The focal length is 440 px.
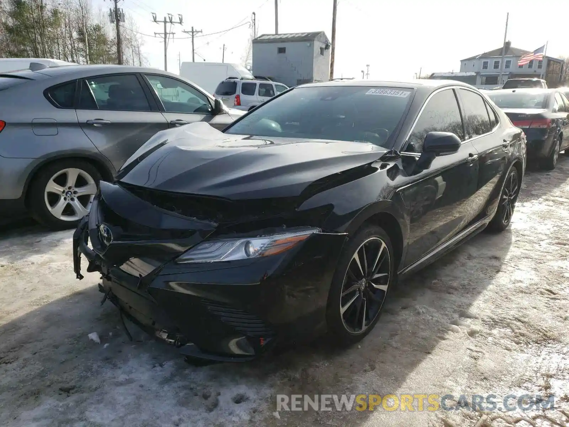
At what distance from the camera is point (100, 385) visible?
221 centimetres

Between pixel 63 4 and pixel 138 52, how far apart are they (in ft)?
56.1

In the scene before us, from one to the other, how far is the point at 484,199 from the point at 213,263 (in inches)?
116

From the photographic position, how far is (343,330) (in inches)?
95.7

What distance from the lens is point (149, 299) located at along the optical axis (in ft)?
6.67

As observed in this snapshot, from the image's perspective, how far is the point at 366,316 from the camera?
8.71 ft

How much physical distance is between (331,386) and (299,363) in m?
0.25

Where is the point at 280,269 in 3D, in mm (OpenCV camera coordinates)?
(-18, 248, 1961)

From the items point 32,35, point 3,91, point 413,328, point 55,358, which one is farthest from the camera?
point 32,35

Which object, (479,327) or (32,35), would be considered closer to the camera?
(479,327)

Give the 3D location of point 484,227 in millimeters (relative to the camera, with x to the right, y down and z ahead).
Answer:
(1928, 136, 4277)

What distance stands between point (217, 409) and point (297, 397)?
1.29ft

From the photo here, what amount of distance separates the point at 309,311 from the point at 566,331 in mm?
1920

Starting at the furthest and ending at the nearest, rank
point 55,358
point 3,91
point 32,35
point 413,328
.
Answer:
point 32,35
point 3,91
point 413,328
point 55,358

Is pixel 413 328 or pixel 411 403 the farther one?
pixel 413 328

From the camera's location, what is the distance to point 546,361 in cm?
258

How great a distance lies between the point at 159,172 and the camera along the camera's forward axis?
234 cm

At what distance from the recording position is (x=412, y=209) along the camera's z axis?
280 centimetres

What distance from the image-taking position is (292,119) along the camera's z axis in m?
3.32

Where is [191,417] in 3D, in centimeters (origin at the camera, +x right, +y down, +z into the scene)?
(-42, 93, 201)

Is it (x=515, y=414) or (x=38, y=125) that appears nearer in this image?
(x=515, y=414)

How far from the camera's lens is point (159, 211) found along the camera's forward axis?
6.97 feet

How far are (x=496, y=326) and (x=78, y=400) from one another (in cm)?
254
